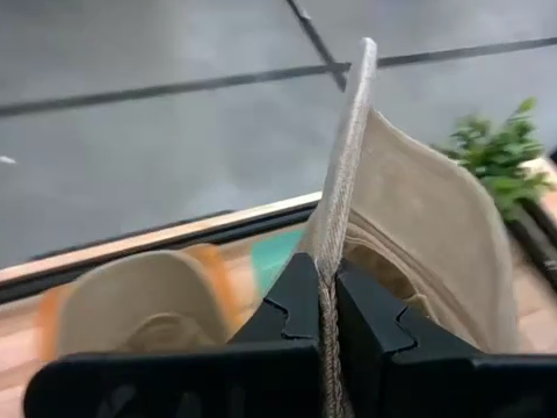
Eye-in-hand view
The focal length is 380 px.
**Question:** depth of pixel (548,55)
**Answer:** roughly 2.53 m

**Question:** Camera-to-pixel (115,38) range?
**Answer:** roughly 2.14 m

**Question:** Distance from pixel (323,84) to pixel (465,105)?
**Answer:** roughly 0.83 m

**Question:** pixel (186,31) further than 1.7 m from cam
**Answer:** yes

